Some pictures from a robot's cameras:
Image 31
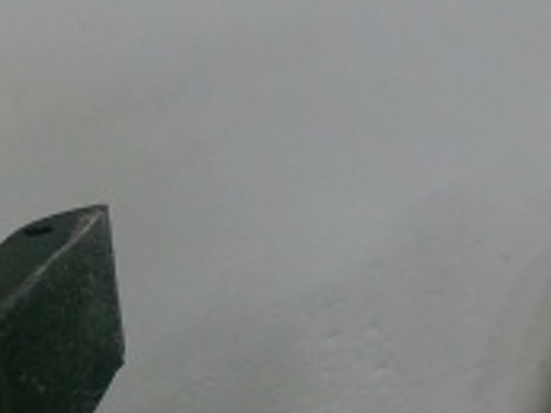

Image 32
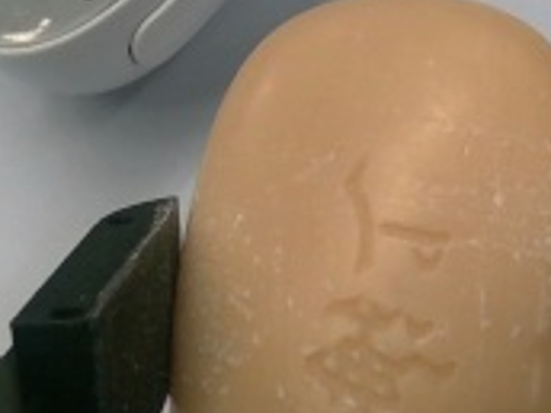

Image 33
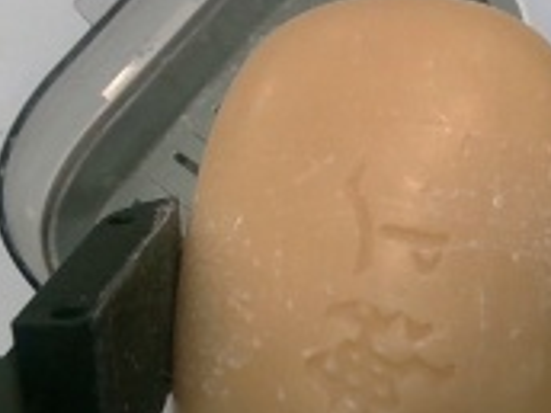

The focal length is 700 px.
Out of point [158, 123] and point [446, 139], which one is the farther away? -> Point [158, 123].
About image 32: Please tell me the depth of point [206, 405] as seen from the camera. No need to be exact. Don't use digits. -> Eighty-five millimetres.
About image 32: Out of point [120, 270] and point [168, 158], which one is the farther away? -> Point [168, 158].
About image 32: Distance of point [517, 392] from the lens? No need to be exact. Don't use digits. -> Seventy-seven millimetres.
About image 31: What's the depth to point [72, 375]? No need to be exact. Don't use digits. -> Eighty-eight millimetres.
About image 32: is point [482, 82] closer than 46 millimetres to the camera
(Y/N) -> N.
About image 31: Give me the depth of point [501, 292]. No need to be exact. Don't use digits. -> One hundred fifty-one millimetres.
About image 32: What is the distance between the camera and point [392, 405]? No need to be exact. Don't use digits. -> Seventy-five millimetres.
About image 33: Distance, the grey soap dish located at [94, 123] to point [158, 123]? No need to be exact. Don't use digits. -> Sixteen millimetres.
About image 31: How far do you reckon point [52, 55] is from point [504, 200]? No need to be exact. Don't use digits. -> One hundred twelve millimetres.
